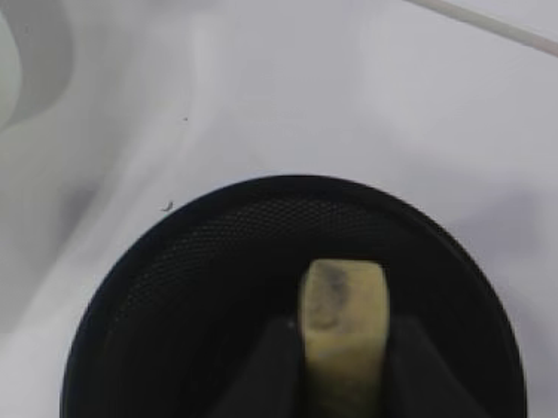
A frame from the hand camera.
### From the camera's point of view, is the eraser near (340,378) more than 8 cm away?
yes

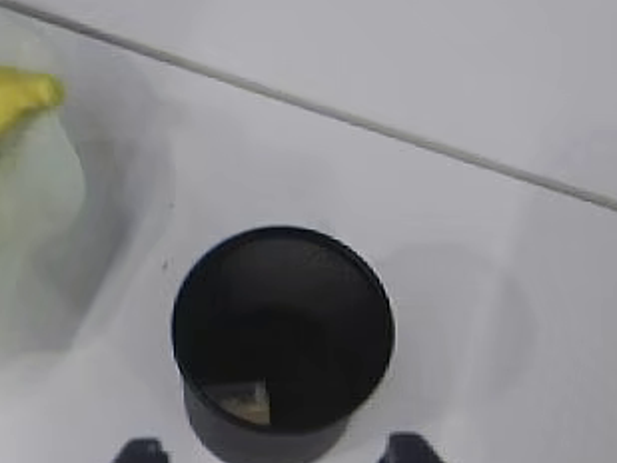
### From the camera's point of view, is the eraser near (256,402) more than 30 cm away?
yes

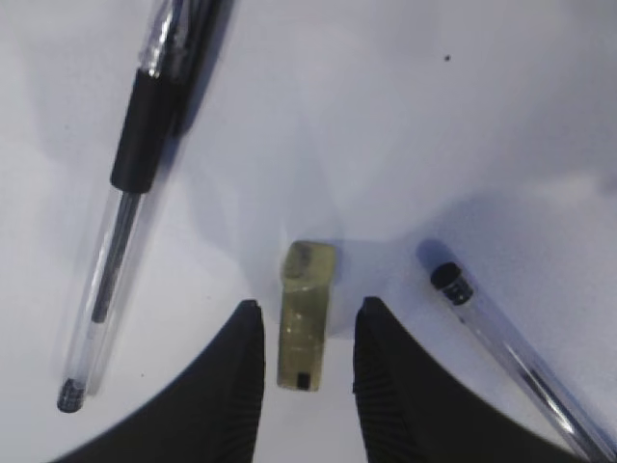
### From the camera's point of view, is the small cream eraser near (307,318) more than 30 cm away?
no

